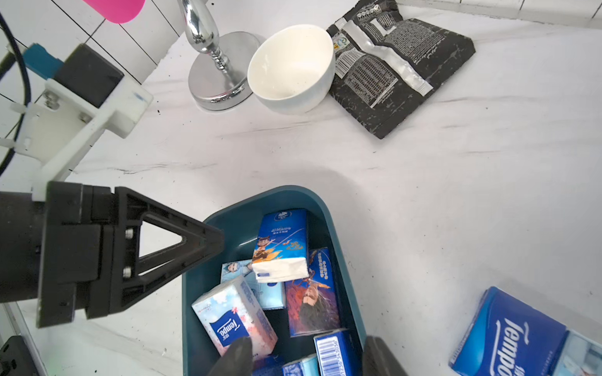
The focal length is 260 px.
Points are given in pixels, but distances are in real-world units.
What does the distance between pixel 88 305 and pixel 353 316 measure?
7.33 inches

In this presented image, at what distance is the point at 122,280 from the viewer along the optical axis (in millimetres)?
151

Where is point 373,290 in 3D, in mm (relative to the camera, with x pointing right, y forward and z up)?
(75, 264, -100)

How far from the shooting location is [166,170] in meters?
0.441

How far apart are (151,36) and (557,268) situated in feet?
2.451

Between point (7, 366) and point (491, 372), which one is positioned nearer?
point (491, 372)

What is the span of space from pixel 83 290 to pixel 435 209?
0.296m

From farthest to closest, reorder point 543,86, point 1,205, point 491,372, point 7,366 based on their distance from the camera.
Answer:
point 7,366, point 543,86, point 491,372, point 1,205

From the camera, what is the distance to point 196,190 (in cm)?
40.0

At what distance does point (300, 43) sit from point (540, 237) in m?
0.353

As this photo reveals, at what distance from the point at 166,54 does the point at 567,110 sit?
69.8cm

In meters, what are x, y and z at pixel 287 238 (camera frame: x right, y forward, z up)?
(-0.014, 0.264, -0.049)

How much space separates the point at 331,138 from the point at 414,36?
16.3 cm

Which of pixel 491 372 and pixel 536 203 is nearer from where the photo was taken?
pixel 491 372

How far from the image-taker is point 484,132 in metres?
0.292

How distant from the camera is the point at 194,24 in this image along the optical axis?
0.399 m

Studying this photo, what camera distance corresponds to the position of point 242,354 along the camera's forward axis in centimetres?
8.2

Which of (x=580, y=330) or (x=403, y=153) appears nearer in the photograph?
(x=580, y=330)

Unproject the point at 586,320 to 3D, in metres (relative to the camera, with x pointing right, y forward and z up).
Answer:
(0.235, 0.202, -0.102)

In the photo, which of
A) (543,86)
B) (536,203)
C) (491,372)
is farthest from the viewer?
(543,86)

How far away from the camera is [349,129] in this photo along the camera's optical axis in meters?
0.354

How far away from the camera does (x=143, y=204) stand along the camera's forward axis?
161 millimetres

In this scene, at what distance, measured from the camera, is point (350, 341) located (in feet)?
0.706
